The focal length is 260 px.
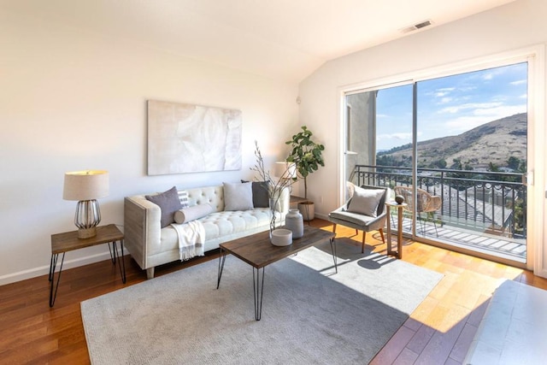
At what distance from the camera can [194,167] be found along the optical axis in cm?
389

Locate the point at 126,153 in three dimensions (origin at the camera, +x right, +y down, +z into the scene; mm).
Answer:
(-1840, -365, 3311)

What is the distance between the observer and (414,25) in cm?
337

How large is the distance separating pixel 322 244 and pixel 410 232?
1427mm

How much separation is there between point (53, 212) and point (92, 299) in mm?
1159

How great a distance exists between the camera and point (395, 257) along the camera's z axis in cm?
328

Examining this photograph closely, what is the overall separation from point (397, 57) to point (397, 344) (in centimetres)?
368

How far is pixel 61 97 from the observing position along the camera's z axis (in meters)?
2.83

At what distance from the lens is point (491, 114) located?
3248mm

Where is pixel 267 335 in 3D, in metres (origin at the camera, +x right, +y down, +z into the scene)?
(-0.04, 1.12, 1.92)

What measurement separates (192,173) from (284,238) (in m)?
2.08

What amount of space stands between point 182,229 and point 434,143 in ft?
11.6

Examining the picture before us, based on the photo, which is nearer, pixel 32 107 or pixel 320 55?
pixel 32 107

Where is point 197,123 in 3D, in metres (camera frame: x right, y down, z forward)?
(-1.12, -0.86, 3.86)

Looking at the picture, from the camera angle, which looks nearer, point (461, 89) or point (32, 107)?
point (32, 107)

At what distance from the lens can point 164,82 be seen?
3.56 meters

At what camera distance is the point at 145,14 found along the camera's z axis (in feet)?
9.72

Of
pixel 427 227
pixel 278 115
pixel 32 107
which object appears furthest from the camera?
pixel 278 115

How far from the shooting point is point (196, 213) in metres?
3.26

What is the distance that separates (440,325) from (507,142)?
2.45m

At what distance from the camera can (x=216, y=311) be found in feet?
7.23

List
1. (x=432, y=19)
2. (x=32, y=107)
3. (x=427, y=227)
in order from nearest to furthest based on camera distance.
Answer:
(x=32, y=107)
(x=432, y=19)
(x=427, y=227)

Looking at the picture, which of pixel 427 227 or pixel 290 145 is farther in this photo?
pixel 290 145
